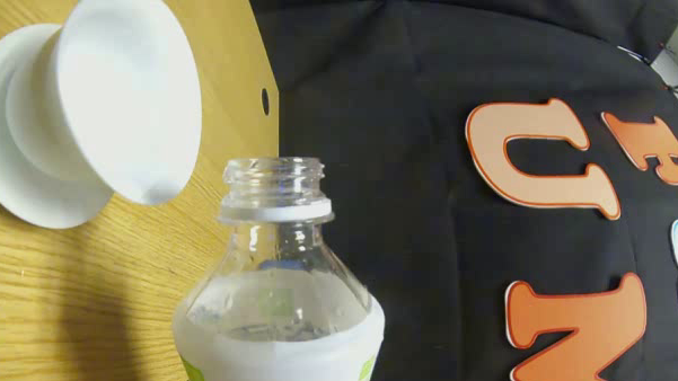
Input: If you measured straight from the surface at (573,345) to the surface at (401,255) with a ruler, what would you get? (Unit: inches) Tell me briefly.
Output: The distance of the surface at (573,345) from the surface at (401,255) is about 12.6 in.
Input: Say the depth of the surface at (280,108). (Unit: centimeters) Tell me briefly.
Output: From the viewpoint of this photo, the surface at (280,108) is 68.0 cm away.
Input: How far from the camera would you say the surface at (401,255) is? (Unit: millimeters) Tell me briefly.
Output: The camera sees the surface at (401,255) at a depth of 522 mm.
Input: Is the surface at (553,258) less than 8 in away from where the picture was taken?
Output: No
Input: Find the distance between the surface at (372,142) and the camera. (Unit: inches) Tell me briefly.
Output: The surface at (372,142) lies at roughly 24.5 in from the camera.
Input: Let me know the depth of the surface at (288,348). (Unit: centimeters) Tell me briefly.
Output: The range from the camera to the surface at (288,348) is 6.7 cm.
